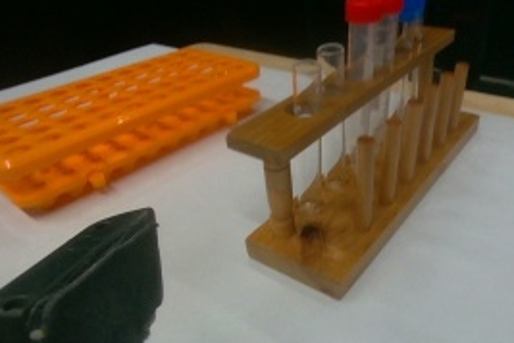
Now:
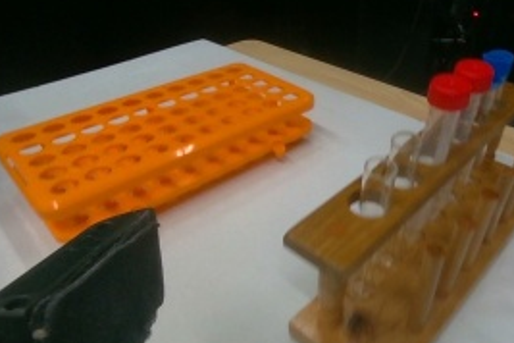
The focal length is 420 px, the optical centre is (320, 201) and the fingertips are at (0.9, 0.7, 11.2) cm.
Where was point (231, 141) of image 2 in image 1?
[180, 108]
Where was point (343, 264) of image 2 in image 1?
[281, 146]
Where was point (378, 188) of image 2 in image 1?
[310, 97]
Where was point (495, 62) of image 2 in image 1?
out of view
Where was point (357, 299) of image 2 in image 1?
[308, 215]
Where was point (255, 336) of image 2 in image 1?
[215, 259]
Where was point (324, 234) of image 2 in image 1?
[262, 130]
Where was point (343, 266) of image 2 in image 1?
[281, 147]
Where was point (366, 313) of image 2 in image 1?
[317, 223]
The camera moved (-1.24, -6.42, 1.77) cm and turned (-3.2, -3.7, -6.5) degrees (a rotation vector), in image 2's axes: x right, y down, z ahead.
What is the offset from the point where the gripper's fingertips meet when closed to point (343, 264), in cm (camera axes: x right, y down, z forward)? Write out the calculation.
Match in image 1: (281, 146)
Lens distortion: small
With the camera's turn undone = (281, 146) rotated by (3.2, 3.7, 6.5) degrees = (316, 120)
Shift in y = 120 - 264 = -144 px
Pixels from centre = 120 - 201 = -81 px
Depth = (focal length * move down - pixels from centre * move ahead) / shift = (420 * (-6.42) - (-81) * 1.77) / (-144) = (-2696.4 - (-143.37)) / (-144) = -2553.03 / (-144) = 17.7 cm
Right of the camera = (x - centre x) * depth / focal length = (343 - 320) * 17.7 / 420 = 1.0 cm
Down from the camera = (y - centre y) * depth / focal length = (264 - 201) * 17.7 / 420 = 2.7 cm
Offset = (right, down, depth) - fingertips = (1.0, 2.7, 17.7) - (0.9, 0.7, 11.2) = (0.1, 2.0, 6.5) cm
Between the fingers? no
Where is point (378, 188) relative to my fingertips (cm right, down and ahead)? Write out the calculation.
Match in image 1: (310, 97)
Lens distortion: small
With the camera's turn undone = (310, 97) rotated by (3.2, 3.7, 6.5) degrees = (351, 73)
Shift in y = 73 - 188 = -115 px
Pixels from centre = 73 - 201 = -128 px
Depth = (focal length * move down - pixels from centre * move ahead) / shift = (420 * (-6.42) - (-128) * 1.77) / (-115) = (-2696.4 - (-226.56)) / (-115) = -2469.84 / (-115) = 21.5 cm
Right of the camera = (x - centre x) * depth / focal length = (378 - 320) * 21.5 / 420 = 3.0 cm
Down from the camera = (y - centre y) * depth / focal length = (188 - 201) * 21.5 / 420 = -0.7 cm
Offset = (right, down, depth) - fingertips = (3.0, -0.7, 21.5) - (0.9, 0.7, 11.2) = (2.1, -1.4, 10.3) cm
Between the fingers? no
